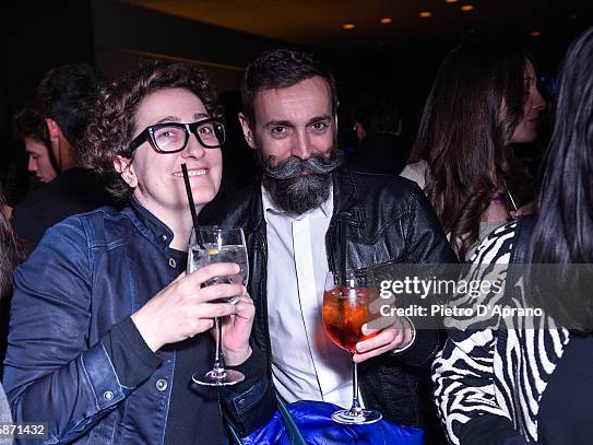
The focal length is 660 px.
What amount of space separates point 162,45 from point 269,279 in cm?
802

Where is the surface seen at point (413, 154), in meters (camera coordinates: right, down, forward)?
(0.51, -0.30, 2.92)

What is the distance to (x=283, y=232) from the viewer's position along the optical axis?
7.46 ft

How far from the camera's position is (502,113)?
2686 millimetres

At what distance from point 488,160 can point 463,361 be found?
1.35 meters

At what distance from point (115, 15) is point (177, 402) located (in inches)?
304

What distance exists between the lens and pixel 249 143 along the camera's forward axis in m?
2.50

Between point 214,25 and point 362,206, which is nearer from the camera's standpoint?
point 362,206

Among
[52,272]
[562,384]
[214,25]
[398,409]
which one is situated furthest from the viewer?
[214,25]

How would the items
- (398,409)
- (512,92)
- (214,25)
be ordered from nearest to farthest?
(398,409)
(512,92)
(214,25)

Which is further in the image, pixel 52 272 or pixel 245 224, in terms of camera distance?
pixel 245 224

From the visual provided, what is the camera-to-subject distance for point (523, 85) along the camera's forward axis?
2763mm

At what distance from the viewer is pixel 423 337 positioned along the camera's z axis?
1885 mm

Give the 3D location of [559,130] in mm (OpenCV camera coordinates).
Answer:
(539, -188, 1353)

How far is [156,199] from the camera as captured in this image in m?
1.78

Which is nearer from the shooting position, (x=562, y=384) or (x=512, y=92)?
(x=562, y=384)

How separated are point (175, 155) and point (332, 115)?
78 cm

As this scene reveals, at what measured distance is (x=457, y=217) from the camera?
263 cm

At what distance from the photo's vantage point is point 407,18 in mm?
11378

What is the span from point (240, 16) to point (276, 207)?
9071 mm

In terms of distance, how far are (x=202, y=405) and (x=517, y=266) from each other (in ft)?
2.75

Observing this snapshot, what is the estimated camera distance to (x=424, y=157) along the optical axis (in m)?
2.87

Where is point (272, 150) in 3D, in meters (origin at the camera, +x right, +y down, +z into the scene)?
(-0.08, -0.25, 2.31)
